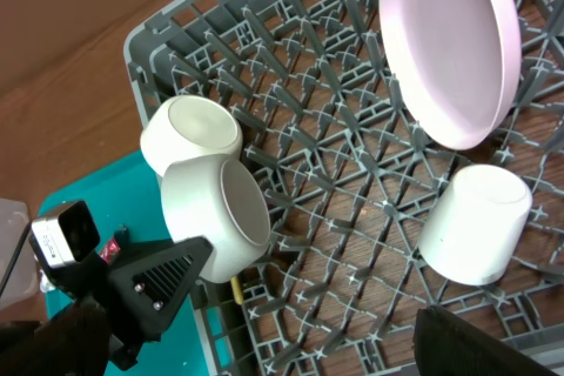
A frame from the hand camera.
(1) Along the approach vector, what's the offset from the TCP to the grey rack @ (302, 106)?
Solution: 0.394 meters
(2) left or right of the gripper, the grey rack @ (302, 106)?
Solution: right
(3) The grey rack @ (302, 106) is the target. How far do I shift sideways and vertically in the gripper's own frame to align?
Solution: 0.048 meters to the right, 0.035 meters down
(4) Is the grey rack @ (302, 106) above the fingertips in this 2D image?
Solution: yes
